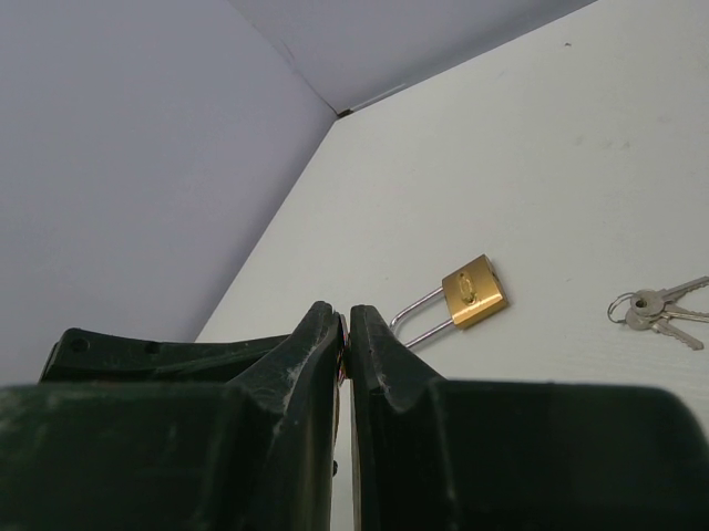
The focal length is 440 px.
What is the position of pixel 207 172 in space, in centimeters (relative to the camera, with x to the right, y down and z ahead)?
(-26.7, -16.8, 80.5)

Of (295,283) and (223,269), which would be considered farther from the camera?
(223,269)

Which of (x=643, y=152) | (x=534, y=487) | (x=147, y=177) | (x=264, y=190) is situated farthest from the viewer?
(x=264, y=190)

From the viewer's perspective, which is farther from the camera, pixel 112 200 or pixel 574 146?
pixel 112 200

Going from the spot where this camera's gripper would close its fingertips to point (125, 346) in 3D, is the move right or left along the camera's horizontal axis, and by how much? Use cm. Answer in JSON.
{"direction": "left", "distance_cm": 10.6}

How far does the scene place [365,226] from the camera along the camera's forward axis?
1.895ft

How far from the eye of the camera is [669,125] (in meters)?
0.336

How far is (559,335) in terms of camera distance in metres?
0.297

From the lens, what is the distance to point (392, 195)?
0.576m

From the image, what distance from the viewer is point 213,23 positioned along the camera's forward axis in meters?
0.811

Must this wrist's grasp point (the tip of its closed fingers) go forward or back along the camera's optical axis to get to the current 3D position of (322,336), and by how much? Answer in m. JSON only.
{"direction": "back", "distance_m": 0.039}

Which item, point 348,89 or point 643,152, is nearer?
point 643,152

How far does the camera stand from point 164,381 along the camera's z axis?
0.202m

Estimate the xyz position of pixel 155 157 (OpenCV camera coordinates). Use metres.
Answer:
(-0.340, -0.182, 0.749)

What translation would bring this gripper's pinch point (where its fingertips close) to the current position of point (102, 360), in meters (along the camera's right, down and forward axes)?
(-0.112, 0.026, 0.049)

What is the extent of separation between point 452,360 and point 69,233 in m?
0.625

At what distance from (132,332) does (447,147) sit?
1.912 ft

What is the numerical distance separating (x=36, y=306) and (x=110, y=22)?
1.546ft

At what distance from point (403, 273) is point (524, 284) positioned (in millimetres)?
142

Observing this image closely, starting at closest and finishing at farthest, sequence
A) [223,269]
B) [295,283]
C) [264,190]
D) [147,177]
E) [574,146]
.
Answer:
[574,146] < [295,283] < [147,177] < [223,269] < [264,190]

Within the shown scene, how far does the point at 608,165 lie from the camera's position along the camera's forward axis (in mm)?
354

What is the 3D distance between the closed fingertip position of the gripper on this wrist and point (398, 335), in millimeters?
269

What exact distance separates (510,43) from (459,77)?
82 millimetres

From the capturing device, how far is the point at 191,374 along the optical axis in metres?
0.201

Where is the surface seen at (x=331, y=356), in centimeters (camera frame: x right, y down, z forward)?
(-0.5, 2.4, 10.9)

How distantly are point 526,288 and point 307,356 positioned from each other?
284mm

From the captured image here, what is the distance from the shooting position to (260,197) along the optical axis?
87.2 cm
